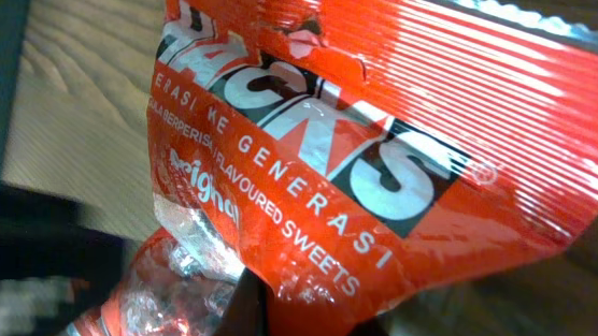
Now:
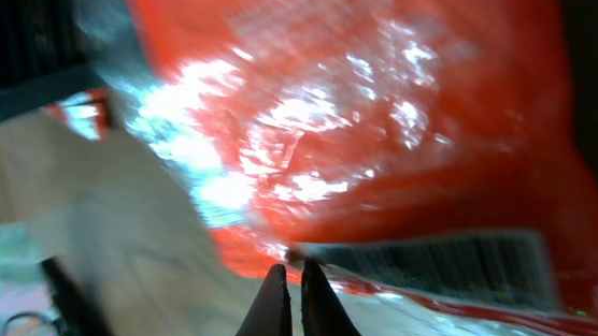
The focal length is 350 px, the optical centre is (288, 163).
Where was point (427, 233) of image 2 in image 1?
moved
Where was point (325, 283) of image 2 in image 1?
on the gripper
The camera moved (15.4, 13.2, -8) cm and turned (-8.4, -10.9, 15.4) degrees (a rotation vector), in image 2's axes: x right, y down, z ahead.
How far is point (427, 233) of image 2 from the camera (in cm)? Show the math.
Same point in image 1: it moved, so can't triangulate
Depth ≈ 8.3 cm
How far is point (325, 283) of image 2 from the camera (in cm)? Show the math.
Same point in image 1: it moves with the camera, so can't triangulate
Depth ≈ 8.0 cm
